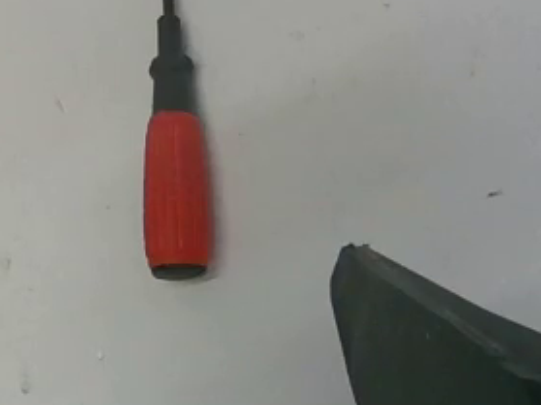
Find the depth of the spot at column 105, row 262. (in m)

0.301 m

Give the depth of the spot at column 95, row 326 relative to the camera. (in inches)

11.7 in

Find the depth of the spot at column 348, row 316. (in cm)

15.1 cm

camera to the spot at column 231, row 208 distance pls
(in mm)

284 mm

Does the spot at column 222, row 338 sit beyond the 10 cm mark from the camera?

yes

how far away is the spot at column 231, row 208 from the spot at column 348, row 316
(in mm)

137 mm

